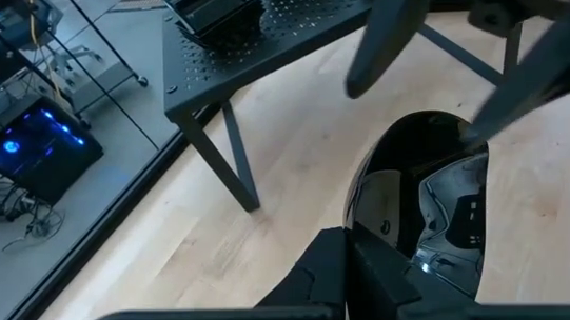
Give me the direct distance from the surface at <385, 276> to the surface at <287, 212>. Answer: 11.8 inches
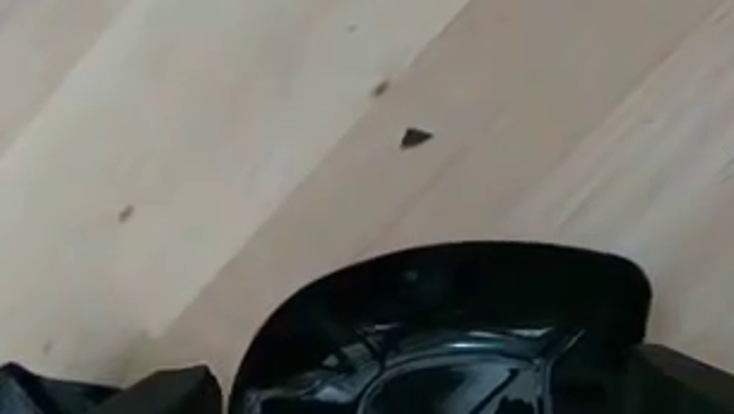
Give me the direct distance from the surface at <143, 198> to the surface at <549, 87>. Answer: 4.8 inches
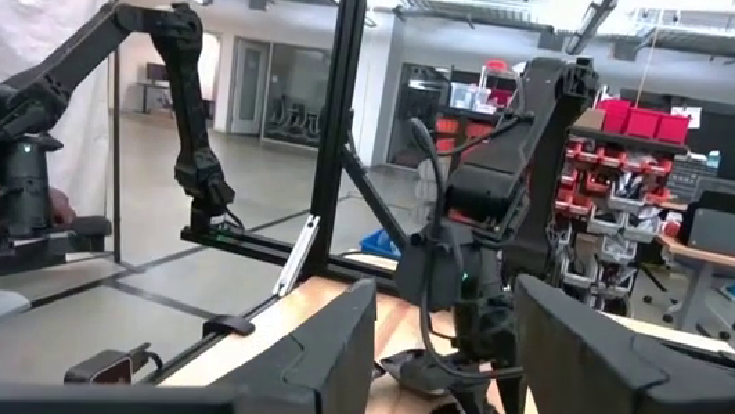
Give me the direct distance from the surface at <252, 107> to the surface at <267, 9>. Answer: 43.1 inches
